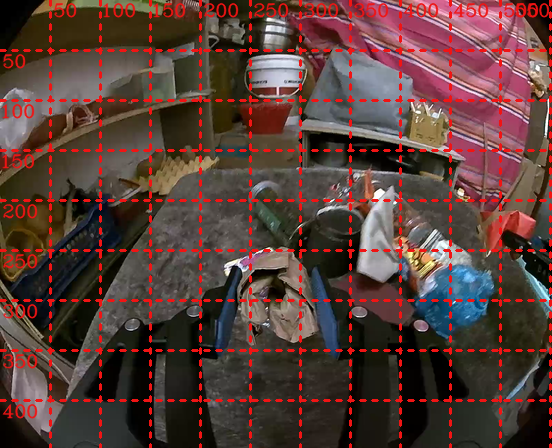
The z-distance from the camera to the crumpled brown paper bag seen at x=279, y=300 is 10.8 cm.
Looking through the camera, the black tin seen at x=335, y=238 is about 21.4 cm away.
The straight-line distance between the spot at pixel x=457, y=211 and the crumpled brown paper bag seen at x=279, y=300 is 49.0 cm.
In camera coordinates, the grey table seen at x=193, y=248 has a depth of 29.1 cm.
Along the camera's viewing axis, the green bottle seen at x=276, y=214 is 29.1 cm out.
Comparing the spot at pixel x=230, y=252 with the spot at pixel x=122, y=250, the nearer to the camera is the spot at pixel x=230, y=252.
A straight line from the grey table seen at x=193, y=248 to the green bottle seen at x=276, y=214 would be 12.9 cm long.
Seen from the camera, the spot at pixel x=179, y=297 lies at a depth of 21.8 cm.
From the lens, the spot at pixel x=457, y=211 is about 35.9 cm away.
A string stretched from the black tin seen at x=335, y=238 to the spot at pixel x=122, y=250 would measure 48.8 cm.
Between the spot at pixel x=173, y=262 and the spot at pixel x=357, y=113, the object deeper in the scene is the spot at pixel x=357, y=113.
